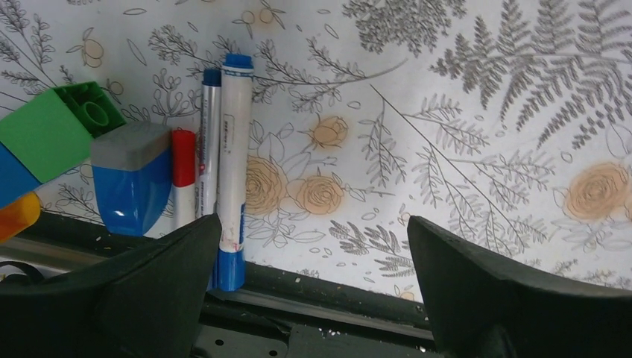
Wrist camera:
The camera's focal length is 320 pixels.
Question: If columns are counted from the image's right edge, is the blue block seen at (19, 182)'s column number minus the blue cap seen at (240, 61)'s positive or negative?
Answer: positive

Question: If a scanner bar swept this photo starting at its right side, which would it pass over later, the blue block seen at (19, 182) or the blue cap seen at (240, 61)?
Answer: the blue block

